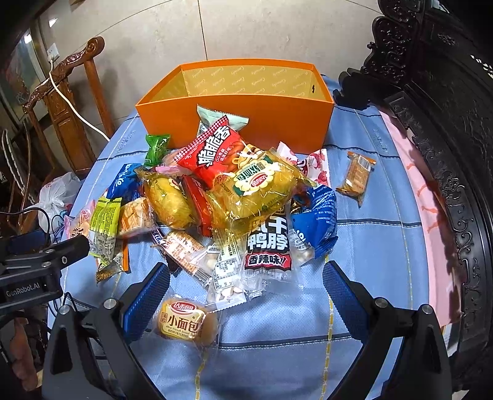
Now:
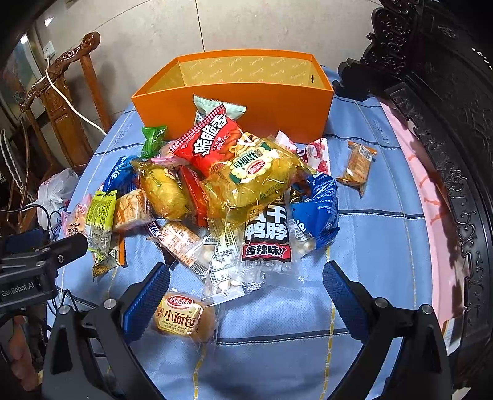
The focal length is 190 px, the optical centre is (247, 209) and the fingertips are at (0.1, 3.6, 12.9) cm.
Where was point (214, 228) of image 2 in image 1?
[218, 237]
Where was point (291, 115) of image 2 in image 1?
[292, 126]
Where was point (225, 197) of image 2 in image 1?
[228, 208]
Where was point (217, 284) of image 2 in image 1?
[220, 291]
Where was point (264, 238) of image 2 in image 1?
[265, 247]
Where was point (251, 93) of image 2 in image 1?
[254, 104]
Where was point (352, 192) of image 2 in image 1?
[350, 202]
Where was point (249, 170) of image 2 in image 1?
[252, 183]
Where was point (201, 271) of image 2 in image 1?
[204, 278]
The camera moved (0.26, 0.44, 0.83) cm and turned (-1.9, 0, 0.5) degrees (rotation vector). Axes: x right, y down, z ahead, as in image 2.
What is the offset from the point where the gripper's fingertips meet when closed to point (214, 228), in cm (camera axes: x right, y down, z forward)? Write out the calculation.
In image 1: (218, 237)
Lens distortion: small
Corrected for the turn = (218, 237) rotated by (1.9, 0, -0.5) degrees = (218, 231)
Shift in x = 218 − 214 = 4 px, too small to triangulate
Depth ≈ 17.4 cm
Right of the camera = (x − centre x) × depth / focal length = (214 − 247) × 17.4 / 190 = -3.0 cm
Down from the camera = (y − centre y) × depth / focal length = (228 − 209) × 17.4 / 190 = 1.7 cm
From the fingertips = (right, down, depth) − fingertips = (-3.0, 1.7, 17.4) − (0.1, 3.6, 12.9) = (-3.1, -1.9, 4.5) cm
If I closed now, would that point be between the fingertips? no
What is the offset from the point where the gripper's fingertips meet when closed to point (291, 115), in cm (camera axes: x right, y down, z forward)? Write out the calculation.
In image 1: (292, 126)
Lens distortion: too large to triangulate
Depth ≈ 26.3 cm
Right of the camera ≈ 6.7 cm
Down from the camera ≈ -14.5 cm
From the fingertips = (right, down, depth) − fingertips = (6.7, -14.5, 26.3) − (0.1, 3.6, 12.9) = (6.6, -18.1, 13.4) cm
If I closed now, would that point be between the fingertips? no
